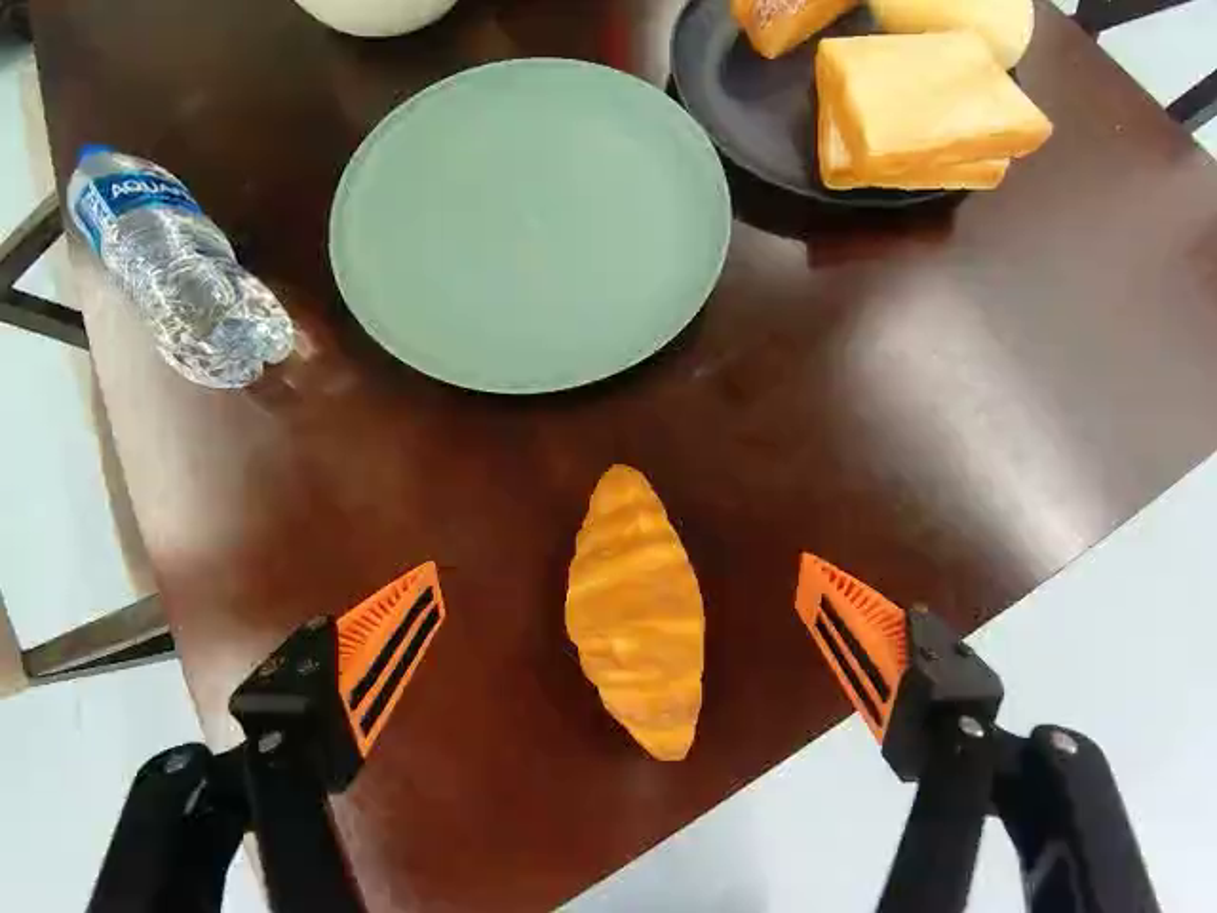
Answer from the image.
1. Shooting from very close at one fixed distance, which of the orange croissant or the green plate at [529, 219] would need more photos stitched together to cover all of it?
the green plate
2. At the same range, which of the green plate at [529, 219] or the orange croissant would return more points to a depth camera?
the green plate
